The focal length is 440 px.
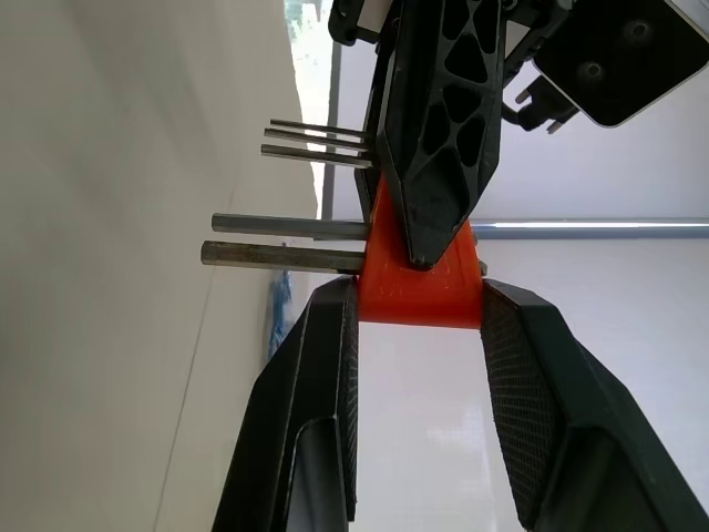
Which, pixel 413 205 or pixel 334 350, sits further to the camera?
pixel 413 205

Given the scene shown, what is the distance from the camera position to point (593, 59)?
0.14 meters

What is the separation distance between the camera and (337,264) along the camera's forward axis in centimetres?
9.9

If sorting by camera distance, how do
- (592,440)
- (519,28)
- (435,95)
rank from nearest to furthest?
(592,440), (435,95), (519,28)

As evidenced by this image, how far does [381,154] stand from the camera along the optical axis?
9.9cm

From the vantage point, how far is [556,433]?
60 millimetres

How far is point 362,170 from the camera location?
4.66 inches

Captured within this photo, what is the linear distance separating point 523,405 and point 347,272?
0.150 feet

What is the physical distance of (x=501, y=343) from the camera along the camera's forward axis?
0.267ft

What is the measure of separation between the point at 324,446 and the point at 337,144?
78mm

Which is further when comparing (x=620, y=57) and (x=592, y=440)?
(x=620, y=57)

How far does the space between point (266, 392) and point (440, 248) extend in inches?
1.95

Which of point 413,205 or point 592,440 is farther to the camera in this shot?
point 413,205

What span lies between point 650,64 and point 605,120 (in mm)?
20

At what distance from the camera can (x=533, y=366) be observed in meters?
0.07

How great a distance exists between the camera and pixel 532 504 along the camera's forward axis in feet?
0.22

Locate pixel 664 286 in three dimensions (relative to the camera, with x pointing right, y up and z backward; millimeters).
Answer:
(614, -45, -851)

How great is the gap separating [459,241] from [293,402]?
54 millimetres

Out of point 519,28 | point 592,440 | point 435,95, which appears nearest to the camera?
point 592,440

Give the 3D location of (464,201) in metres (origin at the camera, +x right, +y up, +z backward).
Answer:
(0.025, 0.014, -0.097)

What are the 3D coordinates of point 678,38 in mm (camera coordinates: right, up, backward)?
(97, 67, -129)

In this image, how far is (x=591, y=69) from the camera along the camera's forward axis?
14.6 centimetres
